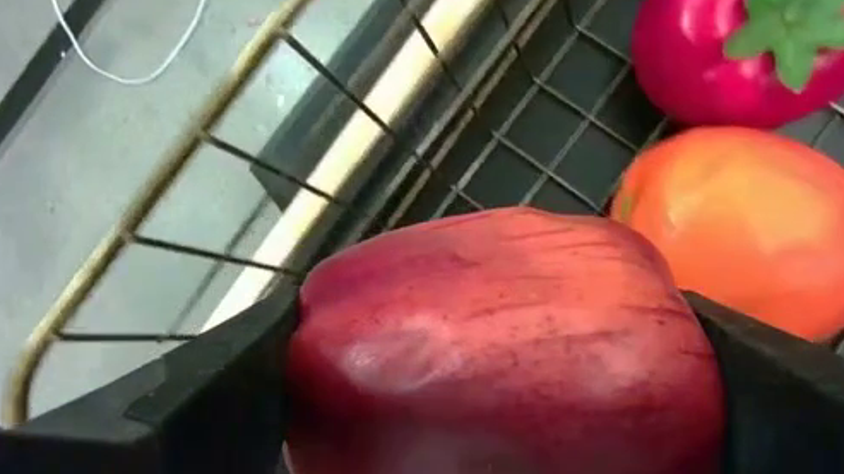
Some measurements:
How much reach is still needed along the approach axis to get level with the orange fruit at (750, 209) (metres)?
0.045m
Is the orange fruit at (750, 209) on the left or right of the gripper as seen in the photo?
right
